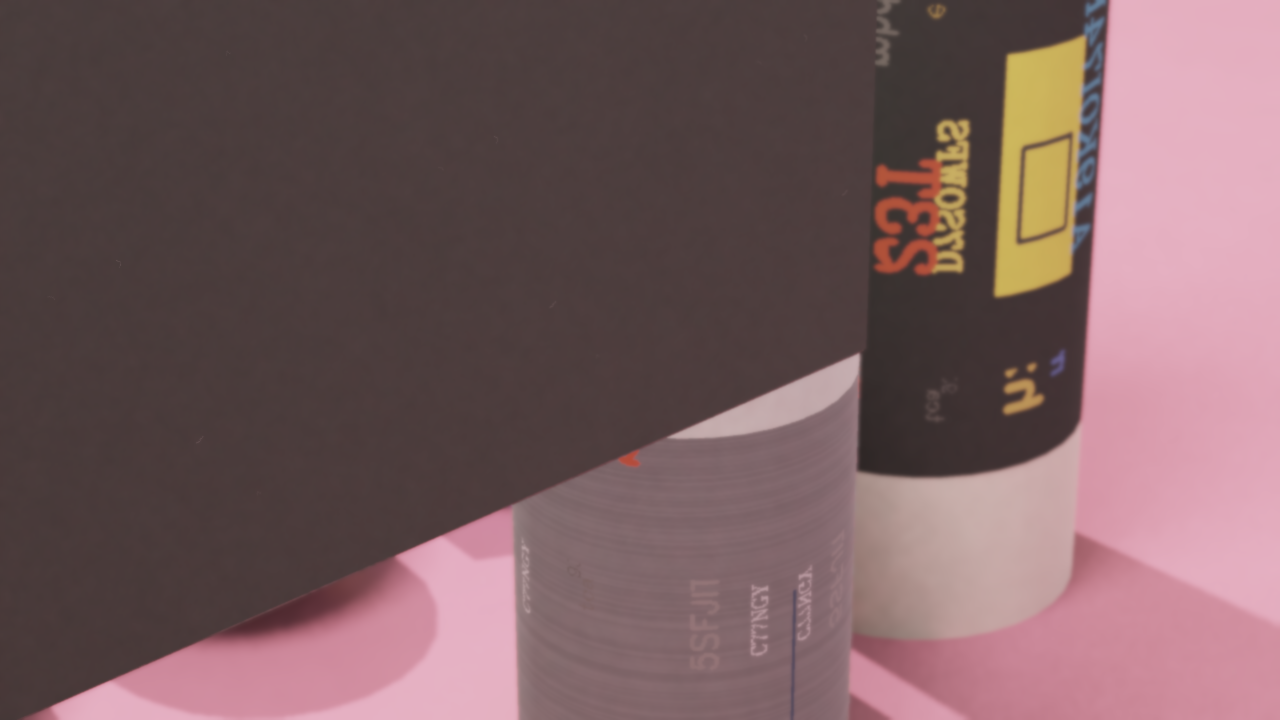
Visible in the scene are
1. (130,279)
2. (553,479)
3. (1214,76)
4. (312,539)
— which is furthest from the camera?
(1214,76)

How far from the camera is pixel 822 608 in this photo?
1.591 ft

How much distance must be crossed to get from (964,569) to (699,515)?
166 mm

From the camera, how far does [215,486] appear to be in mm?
348

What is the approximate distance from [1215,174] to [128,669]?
0.588 metres

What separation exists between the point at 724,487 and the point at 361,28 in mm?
143

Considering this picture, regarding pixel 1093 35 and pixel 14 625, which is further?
pixel 1093 35

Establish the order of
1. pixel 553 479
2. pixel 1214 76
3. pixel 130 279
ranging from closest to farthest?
1. pixel 130 279
2. pixel 553 479
3. pixel 1214 76

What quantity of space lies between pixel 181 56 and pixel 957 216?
28.3 centimetres

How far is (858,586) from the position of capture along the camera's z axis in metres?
0.622

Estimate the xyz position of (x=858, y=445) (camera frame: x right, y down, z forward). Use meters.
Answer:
(0.047, 0.018, 0.607)

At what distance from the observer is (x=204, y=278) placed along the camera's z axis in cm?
33.7

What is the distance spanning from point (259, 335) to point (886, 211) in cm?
25.7

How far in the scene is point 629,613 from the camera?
1.555ft

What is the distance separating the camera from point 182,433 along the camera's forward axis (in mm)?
342

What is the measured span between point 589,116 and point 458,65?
0.025 metres

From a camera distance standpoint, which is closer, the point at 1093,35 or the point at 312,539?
the point at 312,539

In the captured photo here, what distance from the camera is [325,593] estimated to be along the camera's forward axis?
644mm

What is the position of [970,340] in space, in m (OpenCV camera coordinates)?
(0.069, -0.004, 0.594)

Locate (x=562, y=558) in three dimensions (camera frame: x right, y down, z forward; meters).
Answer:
(-0.013, 0.033, 0.477)

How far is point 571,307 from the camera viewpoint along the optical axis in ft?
1.257

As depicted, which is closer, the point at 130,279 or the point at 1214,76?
the point at 130,279

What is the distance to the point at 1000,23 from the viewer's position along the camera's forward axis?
566 mm
